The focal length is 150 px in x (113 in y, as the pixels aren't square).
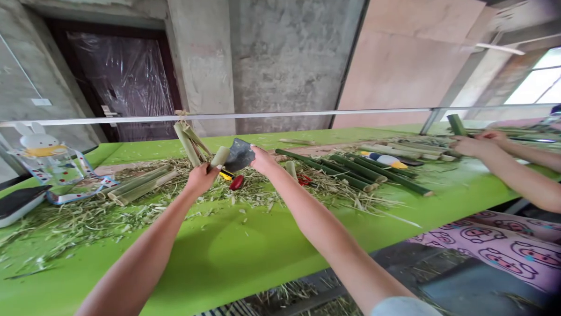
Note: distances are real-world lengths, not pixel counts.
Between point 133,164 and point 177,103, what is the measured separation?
1535 millimetres

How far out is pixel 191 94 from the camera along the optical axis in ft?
4.634

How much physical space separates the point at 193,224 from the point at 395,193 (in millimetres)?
552

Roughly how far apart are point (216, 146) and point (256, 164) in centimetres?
69.4

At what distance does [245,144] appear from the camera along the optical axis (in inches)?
17.37

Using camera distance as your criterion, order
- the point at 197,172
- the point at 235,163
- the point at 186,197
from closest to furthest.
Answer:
the point at 186,197
the point at 197,172
the point at 235,163

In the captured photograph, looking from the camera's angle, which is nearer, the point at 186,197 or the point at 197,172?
the point at 186,197

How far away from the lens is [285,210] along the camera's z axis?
36.8 cm

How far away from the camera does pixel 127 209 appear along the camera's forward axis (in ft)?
0.940

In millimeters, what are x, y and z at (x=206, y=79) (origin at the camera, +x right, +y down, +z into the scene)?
(-725, -1055, 1380)

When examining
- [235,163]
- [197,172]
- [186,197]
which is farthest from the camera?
[235,163]

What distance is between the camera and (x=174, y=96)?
1.580 metres

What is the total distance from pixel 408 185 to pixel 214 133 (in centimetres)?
182.3

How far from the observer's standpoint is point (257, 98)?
89.78 inches

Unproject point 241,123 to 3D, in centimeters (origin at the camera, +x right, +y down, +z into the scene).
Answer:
(-61.2, -72.9, 230.8)

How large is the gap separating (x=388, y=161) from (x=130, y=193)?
36.55 inches

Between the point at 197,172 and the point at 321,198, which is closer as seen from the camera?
the point at 197,172

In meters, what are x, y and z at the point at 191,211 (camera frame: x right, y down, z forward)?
(-0.212, 0.176, 0.319)

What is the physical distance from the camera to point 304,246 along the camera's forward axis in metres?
0.317

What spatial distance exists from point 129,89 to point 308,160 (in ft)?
7.063

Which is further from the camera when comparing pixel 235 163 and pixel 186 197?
pixel 235 163

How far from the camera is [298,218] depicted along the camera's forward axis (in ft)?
1.021

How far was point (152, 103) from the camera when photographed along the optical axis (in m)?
1.511
